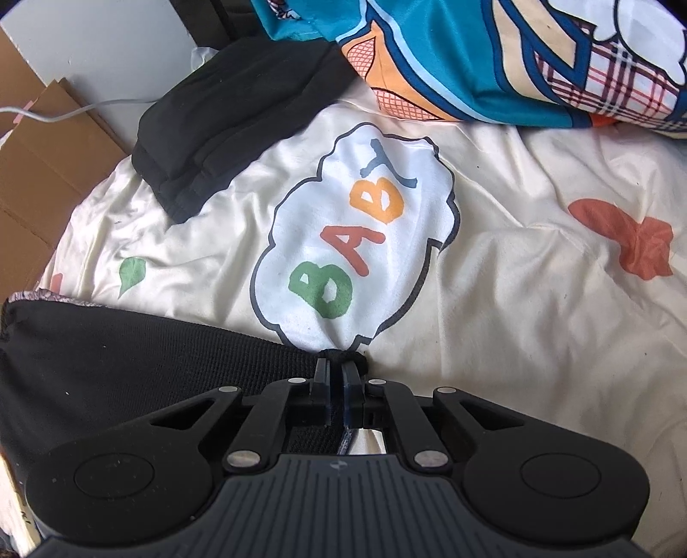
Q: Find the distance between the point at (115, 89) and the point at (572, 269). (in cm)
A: About 59.5 cm.
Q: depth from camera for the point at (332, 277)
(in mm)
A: About 184 mm.
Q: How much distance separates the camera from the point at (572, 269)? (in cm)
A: About 13.1 cm.
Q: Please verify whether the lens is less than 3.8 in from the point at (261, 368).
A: Nope.
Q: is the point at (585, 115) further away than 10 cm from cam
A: Yep.
